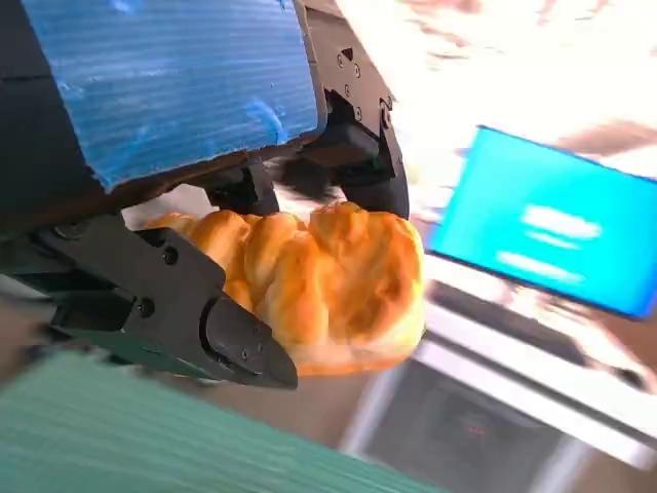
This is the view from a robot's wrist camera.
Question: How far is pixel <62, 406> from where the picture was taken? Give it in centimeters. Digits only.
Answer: 36.1

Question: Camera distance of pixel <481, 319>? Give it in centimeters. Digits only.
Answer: 93.3

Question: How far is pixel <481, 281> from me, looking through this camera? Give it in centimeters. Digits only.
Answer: 110.7

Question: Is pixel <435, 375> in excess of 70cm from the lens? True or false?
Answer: true

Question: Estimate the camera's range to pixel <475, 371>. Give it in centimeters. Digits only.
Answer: 91.3

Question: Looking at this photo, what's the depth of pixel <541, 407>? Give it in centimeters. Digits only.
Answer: 88.5

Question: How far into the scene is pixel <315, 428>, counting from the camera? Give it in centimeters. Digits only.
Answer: 116.8

